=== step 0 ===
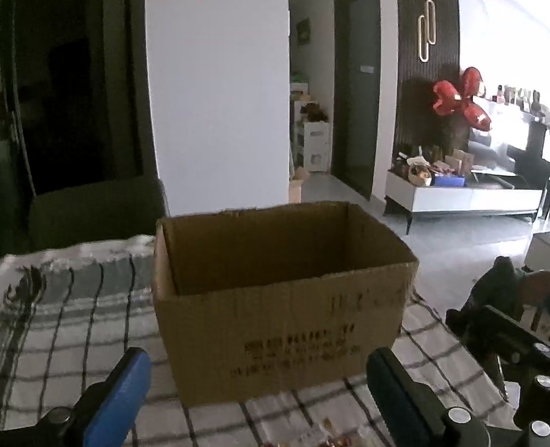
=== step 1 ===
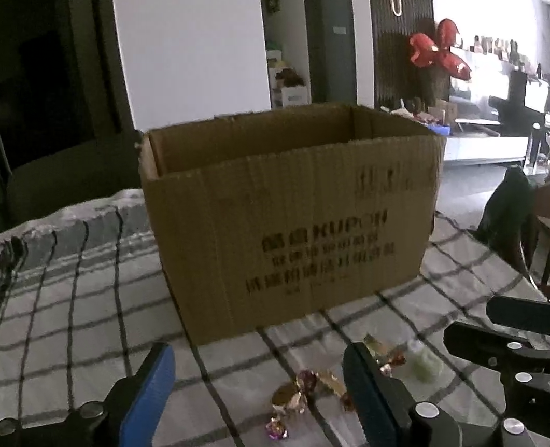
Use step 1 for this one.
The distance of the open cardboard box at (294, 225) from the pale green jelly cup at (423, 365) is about 0.15 m.
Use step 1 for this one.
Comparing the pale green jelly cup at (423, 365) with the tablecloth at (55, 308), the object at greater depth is the tablecloth.
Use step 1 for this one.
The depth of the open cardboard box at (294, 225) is 0.22 m.
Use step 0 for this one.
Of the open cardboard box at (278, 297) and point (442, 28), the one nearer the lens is the open cardboard box at (278, 297).
